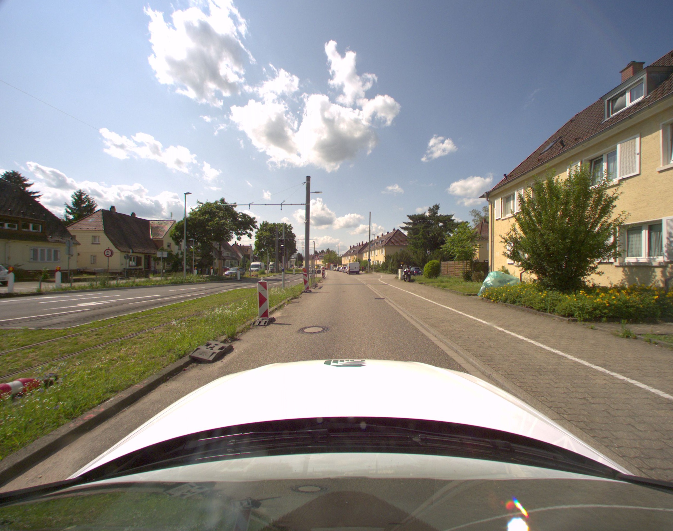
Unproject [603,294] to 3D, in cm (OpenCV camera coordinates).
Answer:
(705, 82, 678)

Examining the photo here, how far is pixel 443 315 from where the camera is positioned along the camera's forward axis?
7507 millimetres

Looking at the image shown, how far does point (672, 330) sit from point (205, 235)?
3598 cm

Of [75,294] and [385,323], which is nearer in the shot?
[385,323]

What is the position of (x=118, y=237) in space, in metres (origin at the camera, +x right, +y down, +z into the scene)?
(-30.96, -3.61, 34.96)

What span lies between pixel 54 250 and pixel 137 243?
1214 centimetres

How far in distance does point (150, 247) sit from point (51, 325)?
3968cm

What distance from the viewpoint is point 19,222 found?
23.6 meters

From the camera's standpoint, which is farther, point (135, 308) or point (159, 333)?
point (135, 308)

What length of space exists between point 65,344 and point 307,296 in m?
8.89

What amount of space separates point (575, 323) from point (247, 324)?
8.31 metres

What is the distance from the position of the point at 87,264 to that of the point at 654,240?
165 ft

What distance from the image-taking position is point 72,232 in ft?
109

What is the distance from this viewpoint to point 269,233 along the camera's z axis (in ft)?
193

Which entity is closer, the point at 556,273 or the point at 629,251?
the point at 556,273

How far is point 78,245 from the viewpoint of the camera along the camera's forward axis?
1099 inches

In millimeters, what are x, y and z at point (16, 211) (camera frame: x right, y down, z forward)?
(-31854, -5053, 24676)

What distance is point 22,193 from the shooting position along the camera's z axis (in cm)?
2647

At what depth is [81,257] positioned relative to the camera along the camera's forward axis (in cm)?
3314

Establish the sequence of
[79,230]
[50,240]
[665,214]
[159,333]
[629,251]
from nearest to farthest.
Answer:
[159,333]
[665,214]
[629,251]
[50,240]
[79,230]

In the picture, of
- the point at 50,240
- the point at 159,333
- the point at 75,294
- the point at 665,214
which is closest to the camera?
the point at 159,333

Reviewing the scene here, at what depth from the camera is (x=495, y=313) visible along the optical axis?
7646 millimetres

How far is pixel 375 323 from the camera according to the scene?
6.69 metres
